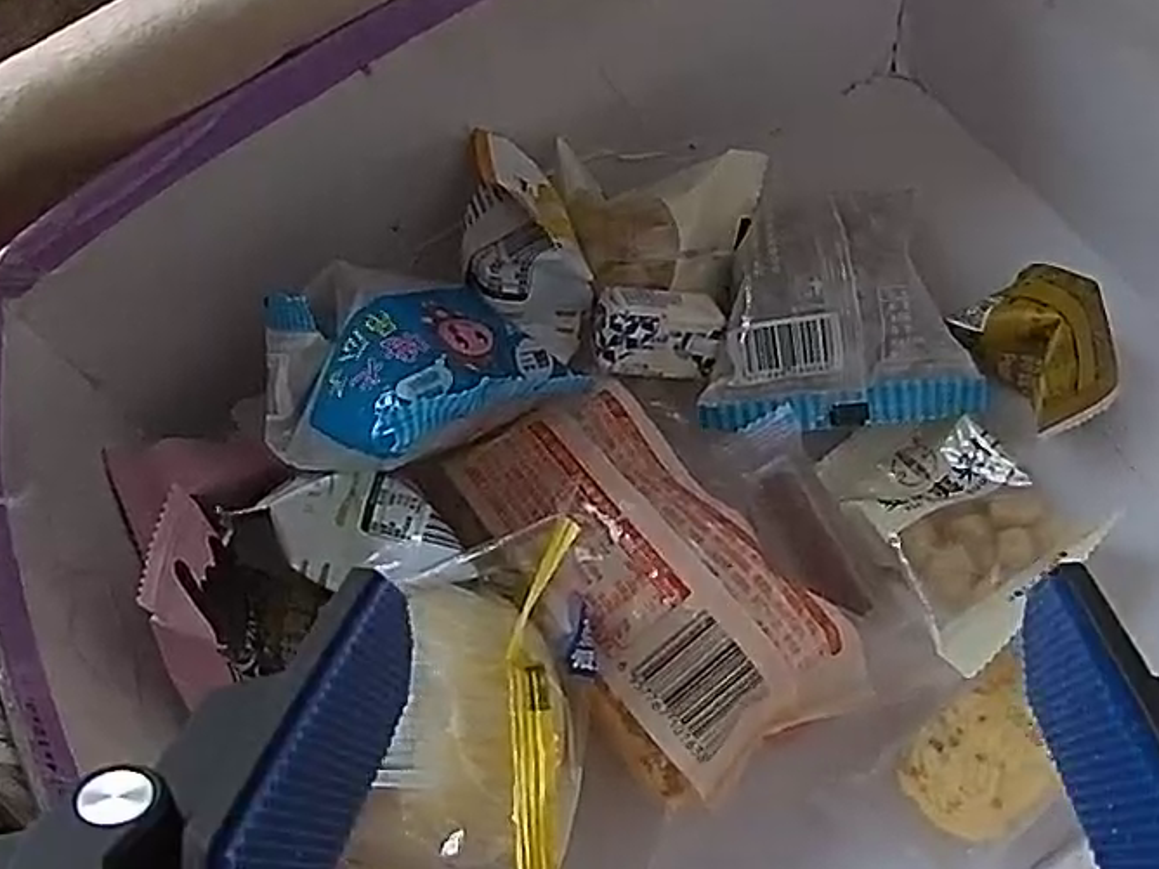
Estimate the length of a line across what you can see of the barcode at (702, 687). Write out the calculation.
Actual span ~ 2.4 cm
Edge pixels: (663, 642), (733, 722)
Span in the image = sqrt((733 - 663)**2 + (722 - 642)**2) = 106 px
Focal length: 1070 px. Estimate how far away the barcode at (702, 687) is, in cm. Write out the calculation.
Distance = focal length * actual span / span in the image = 1070 * 2.4 / 106 = 24.2 cm
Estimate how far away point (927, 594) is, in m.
0.269
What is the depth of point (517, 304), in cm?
28.2
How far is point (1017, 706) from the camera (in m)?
0.255
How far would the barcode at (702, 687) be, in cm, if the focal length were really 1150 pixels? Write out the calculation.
Distance = focal length * actual span / span in the image = 1150 * 2.4 / 106 = 26.0 cm
